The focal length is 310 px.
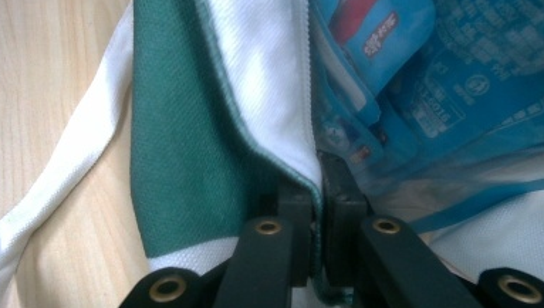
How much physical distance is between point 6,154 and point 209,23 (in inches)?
5.85

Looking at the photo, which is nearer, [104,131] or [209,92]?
[209,92]

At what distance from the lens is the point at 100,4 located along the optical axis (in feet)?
0.647

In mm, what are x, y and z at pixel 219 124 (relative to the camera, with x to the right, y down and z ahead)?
(-16, -9, 95)

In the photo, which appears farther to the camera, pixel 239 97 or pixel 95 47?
pixel 95 47

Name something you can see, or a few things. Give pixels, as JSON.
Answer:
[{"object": "blue pouch", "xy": [460, 77]}]

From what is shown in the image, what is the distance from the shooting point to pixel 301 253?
0.079 meters

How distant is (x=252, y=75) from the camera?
0.080 m

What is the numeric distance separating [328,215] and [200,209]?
0.139ft

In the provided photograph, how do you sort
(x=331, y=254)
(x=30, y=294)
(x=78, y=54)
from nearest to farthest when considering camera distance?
(x=331, y=254), (x=30, y=294), (x=78, y=54)

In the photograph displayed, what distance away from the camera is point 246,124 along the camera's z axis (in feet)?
0.266

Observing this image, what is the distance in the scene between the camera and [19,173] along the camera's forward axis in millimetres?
155

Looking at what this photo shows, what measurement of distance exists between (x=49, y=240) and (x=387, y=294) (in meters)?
0.156

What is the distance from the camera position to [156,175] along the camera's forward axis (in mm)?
91

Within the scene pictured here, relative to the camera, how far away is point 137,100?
0.288 feet

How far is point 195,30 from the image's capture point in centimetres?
8.5

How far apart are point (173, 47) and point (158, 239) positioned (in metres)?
0.058

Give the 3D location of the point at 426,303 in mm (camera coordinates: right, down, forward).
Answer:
(24, 23, 47)
